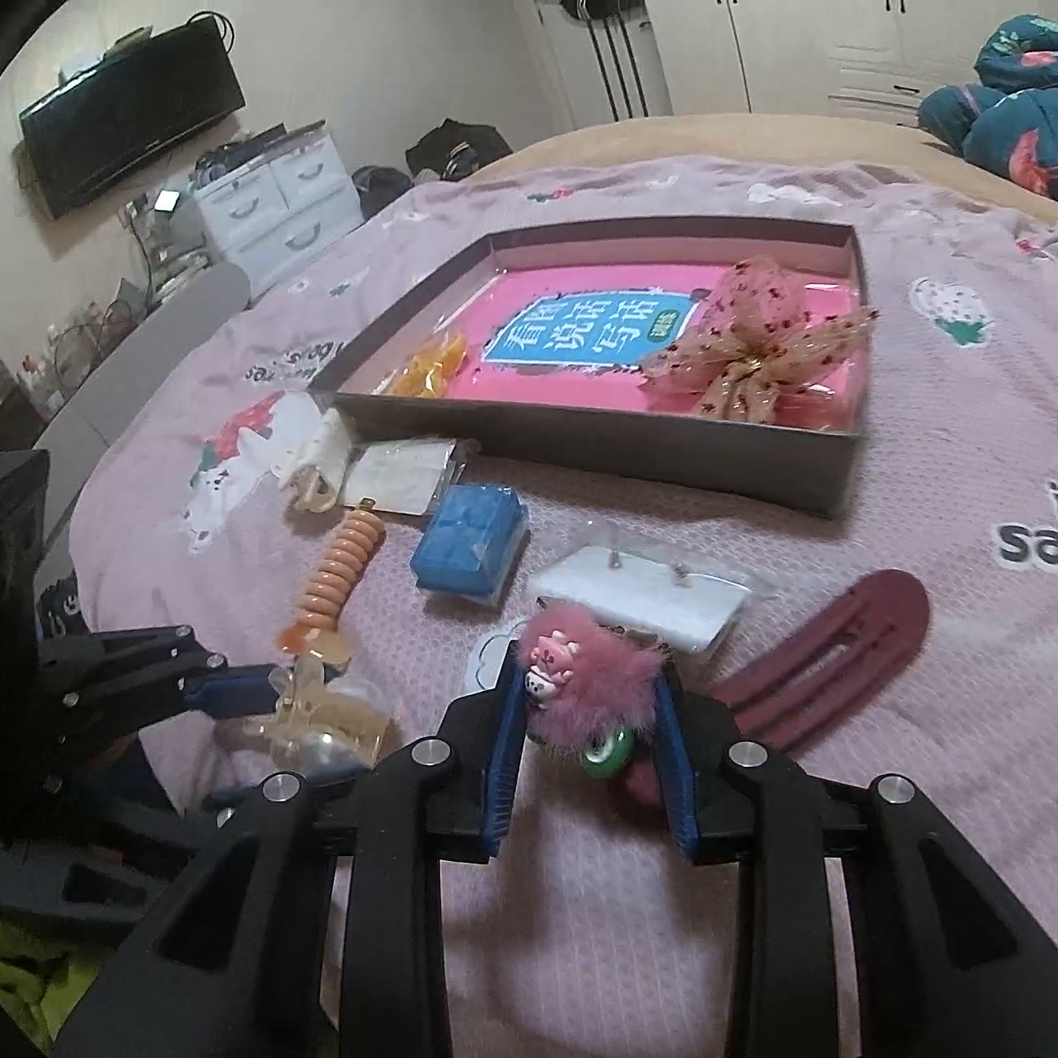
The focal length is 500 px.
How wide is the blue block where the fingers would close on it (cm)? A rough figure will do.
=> 4 centimetres
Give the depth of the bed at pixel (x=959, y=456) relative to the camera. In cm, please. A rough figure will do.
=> 17 centimetres
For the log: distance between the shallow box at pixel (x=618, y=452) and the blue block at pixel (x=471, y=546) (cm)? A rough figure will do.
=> 7 centimetres
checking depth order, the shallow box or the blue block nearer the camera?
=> the blue block
